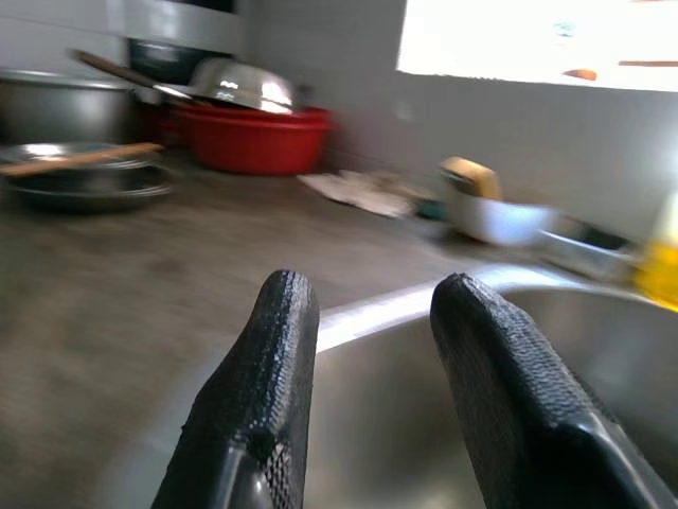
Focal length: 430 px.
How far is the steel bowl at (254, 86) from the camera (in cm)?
76.7
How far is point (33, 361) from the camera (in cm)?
22.1
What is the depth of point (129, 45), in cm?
95.1
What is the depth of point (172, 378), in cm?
22.0
